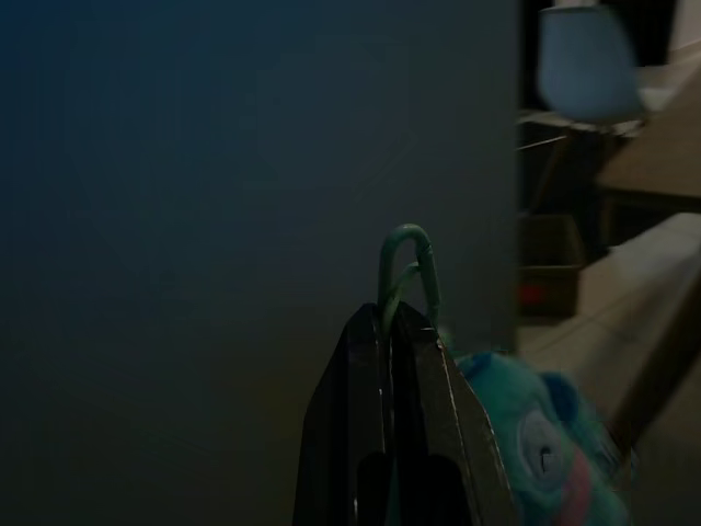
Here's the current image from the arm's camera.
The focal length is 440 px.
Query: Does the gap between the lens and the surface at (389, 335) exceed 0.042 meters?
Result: Yes.
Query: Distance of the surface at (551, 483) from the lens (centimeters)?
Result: 11.4
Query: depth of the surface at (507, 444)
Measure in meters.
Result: 0.111
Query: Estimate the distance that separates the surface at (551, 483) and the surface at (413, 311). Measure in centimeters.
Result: 6.2
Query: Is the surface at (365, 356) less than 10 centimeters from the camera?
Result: Yes.
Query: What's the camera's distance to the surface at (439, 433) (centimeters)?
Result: 6.9
